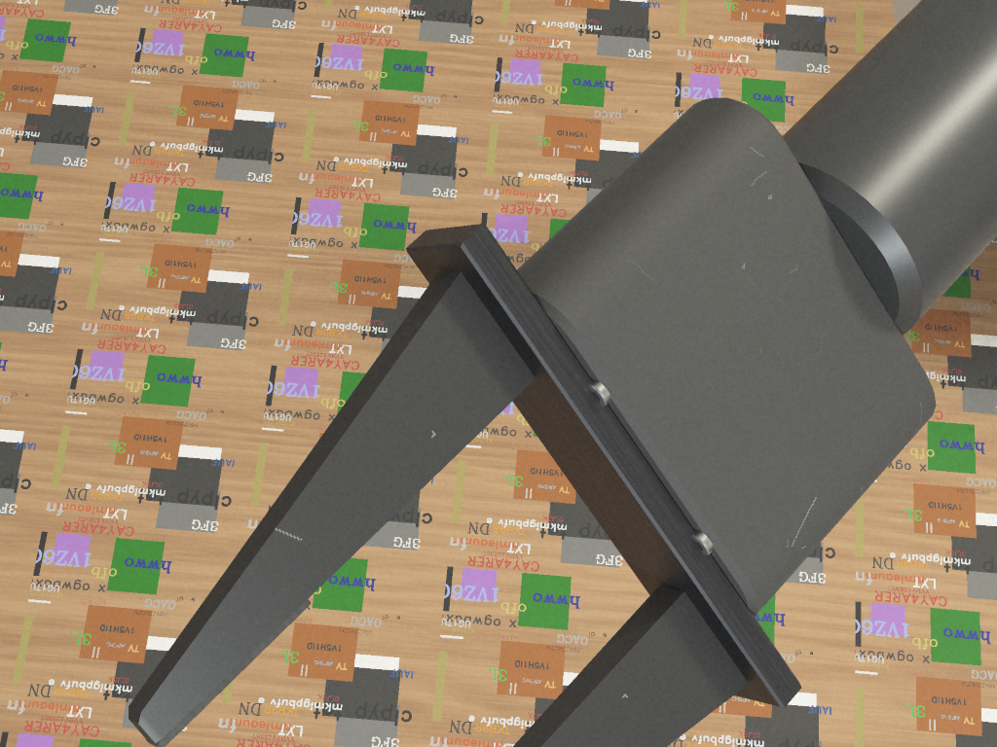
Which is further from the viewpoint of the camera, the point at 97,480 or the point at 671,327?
the point at 97,480

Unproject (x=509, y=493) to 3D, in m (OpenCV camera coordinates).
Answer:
(0.009, 0.095, 1.481)

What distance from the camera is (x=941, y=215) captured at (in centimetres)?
33.8

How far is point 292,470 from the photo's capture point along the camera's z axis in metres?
1.49

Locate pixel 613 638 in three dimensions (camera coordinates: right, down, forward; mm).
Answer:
(20, 47, 331)

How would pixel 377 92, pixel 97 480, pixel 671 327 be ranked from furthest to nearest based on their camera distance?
pixel 377 92
pixel 97 480
pixel 671 327

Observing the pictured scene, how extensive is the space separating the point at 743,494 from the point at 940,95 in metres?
0.08

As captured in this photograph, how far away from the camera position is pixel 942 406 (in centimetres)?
152.3

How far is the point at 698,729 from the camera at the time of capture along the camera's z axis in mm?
1405

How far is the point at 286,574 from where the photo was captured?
0.956 feet

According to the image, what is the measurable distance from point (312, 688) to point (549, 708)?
111.1cm

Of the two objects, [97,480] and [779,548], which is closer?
[779,548]

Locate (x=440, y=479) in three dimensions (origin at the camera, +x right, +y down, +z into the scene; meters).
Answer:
(-0.046, 0.084, 1.485)

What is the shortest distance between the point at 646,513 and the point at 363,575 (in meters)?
1.15

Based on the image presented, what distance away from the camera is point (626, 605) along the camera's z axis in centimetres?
144.5

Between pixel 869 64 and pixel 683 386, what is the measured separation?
3.20 inches

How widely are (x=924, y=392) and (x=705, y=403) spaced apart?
0.05m

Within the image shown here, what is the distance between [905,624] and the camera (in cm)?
144.4

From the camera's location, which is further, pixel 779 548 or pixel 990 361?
pixel 990 361

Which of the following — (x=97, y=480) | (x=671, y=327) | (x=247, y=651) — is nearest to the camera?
(x=247, y=651)

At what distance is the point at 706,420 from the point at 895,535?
1191mm

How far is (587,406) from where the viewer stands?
12.31 inches

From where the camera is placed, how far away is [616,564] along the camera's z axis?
1458 millimetres
